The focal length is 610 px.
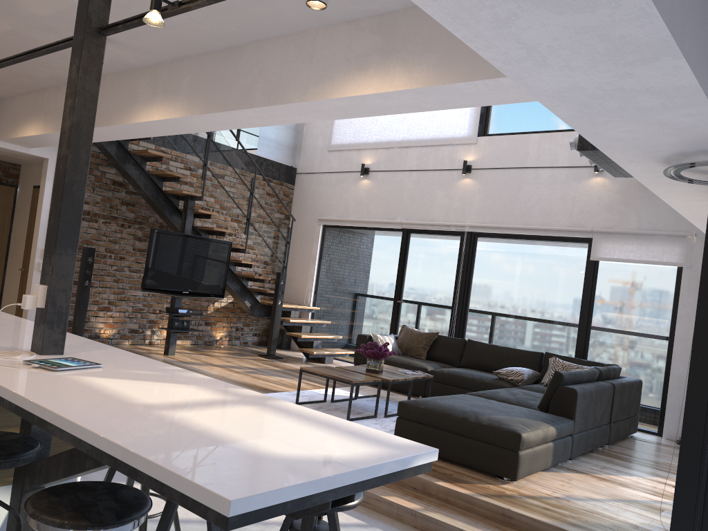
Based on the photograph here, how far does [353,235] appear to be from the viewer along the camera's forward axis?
932cm

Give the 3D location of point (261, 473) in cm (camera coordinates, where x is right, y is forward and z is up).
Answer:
(-22, 144, -47)

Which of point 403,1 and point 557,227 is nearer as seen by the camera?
point 403,1

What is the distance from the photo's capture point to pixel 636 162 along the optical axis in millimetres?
3432

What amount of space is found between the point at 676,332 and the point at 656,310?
13.0 inches

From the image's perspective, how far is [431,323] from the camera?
27.4 ft

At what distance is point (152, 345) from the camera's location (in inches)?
327

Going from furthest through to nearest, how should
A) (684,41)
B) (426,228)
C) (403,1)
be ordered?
1. (426,228)
2. (403,1)
3. (684,41)

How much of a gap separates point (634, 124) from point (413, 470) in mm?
1924

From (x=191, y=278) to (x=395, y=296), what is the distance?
2841 mm

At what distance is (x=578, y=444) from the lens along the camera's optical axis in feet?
16.1

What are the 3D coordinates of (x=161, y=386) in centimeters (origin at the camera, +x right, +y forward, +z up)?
(-71, 227, -41)

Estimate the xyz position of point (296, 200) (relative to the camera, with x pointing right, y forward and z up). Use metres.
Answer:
(-0.94, 10.06, 1.22)

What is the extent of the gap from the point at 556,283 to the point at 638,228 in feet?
3.60

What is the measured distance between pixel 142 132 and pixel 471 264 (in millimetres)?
4488

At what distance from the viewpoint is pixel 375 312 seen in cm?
893

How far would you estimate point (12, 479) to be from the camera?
2749 millimetres

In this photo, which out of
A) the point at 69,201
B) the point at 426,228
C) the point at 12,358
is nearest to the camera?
the point at 12,358

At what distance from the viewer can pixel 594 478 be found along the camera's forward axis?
4.44 m

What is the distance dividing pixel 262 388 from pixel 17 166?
5070mm

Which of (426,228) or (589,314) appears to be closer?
(589,314)

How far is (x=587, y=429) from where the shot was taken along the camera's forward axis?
5.06 metres
